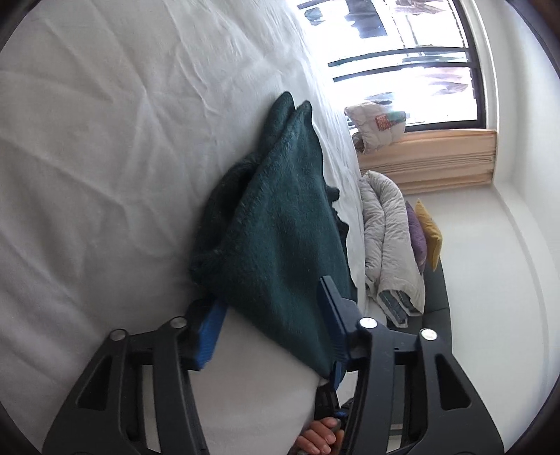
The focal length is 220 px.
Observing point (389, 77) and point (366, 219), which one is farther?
point (389, 77)

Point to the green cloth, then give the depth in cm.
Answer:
(276, 223), 14.7 cm

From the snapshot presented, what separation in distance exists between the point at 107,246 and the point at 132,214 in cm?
1.8

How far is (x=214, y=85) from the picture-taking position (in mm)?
123

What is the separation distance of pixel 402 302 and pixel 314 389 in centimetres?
107.2

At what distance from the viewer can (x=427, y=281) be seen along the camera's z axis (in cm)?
129.8

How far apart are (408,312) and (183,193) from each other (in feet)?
4.873

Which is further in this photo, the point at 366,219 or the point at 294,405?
the point at 366,219

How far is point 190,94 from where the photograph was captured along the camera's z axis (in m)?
0.102

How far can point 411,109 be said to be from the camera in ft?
6.166

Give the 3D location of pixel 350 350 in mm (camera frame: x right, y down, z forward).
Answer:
(28, 47, 66)

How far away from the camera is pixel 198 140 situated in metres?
0.113

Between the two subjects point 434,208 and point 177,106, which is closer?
point 177,106

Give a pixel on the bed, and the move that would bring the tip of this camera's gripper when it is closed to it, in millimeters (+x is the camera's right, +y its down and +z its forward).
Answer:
[105, 140], offset (-66, -67, -71)

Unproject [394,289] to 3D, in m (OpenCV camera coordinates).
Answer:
(0.556, 0.309, 0.862)

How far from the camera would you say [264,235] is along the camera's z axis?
128 mm

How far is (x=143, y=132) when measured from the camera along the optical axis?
7.7 cm

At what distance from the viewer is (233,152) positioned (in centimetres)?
14.4

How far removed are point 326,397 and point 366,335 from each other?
11.05 inches
